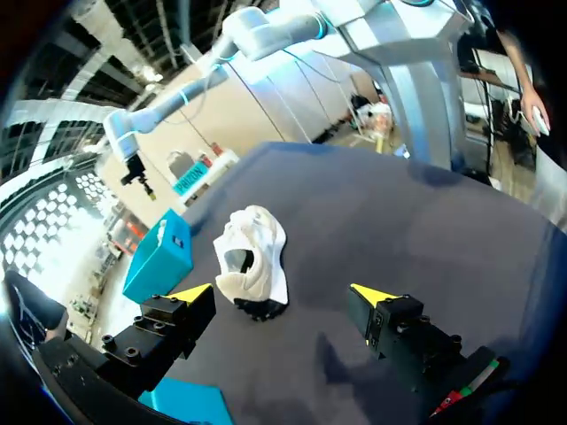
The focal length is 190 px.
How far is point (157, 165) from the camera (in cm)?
202.8
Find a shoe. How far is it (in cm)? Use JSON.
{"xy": [251, 279], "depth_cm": 27.1}
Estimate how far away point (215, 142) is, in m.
2.10
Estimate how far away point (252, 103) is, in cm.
195.2
